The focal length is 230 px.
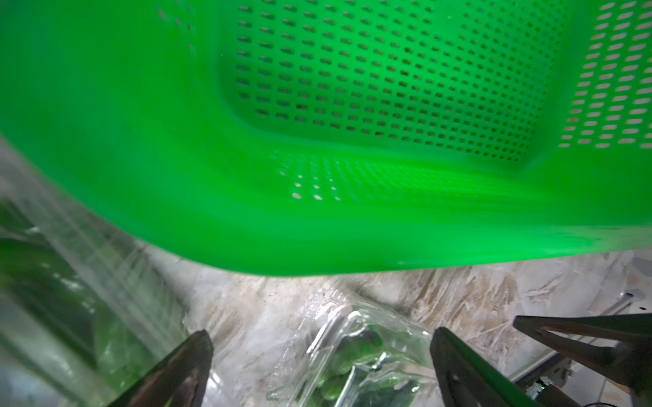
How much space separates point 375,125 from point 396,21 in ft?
0.207

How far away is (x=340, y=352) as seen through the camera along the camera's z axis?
0.658 feet

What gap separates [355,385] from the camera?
213 mm

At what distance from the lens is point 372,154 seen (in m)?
0.165

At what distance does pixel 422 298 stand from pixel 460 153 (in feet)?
0.436

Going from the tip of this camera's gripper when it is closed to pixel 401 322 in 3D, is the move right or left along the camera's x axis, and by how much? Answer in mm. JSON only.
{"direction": "right", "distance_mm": 76}

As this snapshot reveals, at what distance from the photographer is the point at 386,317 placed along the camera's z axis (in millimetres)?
212

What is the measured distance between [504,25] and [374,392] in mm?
322

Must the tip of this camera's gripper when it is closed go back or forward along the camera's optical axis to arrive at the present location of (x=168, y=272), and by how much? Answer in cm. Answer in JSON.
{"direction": "forward", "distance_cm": 4.2}

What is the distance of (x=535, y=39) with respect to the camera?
0.198m

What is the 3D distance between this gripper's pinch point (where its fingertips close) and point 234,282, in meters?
0.083

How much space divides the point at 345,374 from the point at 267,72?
234 mm

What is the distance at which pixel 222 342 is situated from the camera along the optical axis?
159mm

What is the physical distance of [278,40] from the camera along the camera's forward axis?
0.129 m

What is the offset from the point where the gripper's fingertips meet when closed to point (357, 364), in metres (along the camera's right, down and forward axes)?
(0.032, 0.082, 0.115)

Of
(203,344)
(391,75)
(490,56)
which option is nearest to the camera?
(203,344)

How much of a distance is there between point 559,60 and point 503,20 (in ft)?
0.274

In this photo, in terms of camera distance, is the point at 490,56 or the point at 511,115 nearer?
the point at 490,56

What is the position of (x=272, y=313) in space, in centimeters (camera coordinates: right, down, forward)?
(-3.7, 7.1, 16.9)

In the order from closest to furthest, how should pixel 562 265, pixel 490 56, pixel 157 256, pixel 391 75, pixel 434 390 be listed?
pixel 157 256 < pixel 391 75 < pixel 490 56 < pixel 434 390 < pixel 562 265

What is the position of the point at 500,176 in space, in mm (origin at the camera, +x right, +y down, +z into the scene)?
(170, -30, 218)

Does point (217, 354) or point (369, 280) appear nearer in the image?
point (217, 354)

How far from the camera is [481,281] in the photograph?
25.4 cm

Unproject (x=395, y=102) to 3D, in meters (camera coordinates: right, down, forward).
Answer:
(0.052, -0.072, 0.165)

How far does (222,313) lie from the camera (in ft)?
0.508

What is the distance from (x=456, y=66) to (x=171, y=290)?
0.816 feet

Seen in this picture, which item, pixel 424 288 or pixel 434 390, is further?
pixel 434 390
